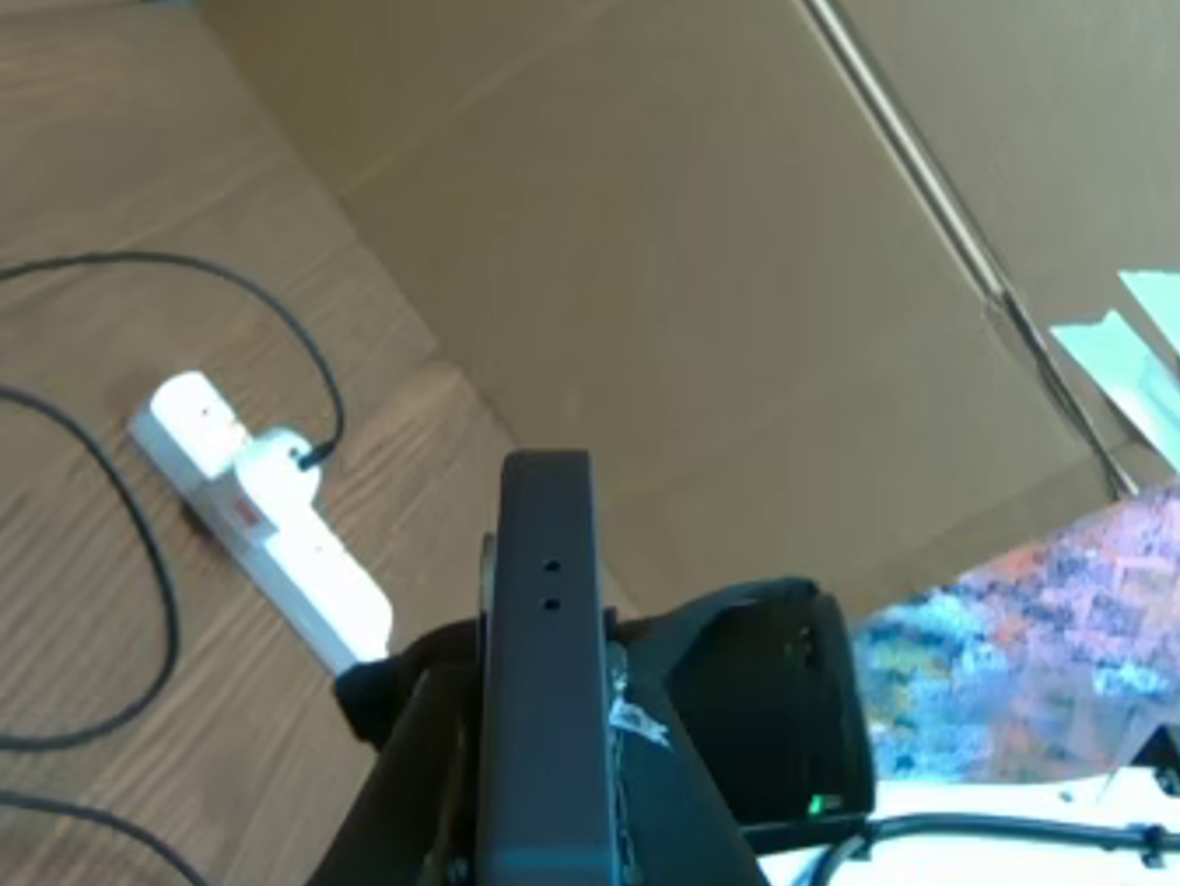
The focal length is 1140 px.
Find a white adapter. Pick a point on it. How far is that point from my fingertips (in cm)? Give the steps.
Where the fingertips would meet: pixel (552, 723), depth ≈ 9.5 cm
White adapter: pixel (236, 474), depth ≈ 64.1 cm
Ahead = object depth − fingertip depth = 64.1 − 9.5 = 54.6 cm
Right of the fingertips ≈ -18.3 cm
Down from the fingertips ≈ 5.3 cm
Straight-line distance = √(ahead² + right² + down²) = √(54.6² + (-18.3)² + 5.3²) = 57.8 cm
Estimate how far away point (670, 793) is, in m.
0.070
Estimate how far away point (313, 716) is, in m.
0.657
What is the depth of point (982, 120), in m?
0.908
